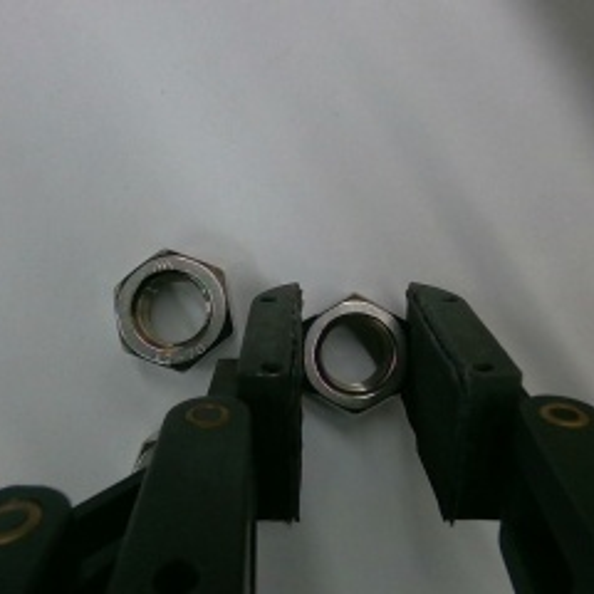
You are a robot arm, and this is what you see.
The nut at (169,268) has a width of 23 millimetres.
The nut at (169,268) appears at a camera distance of 103 millimetres.
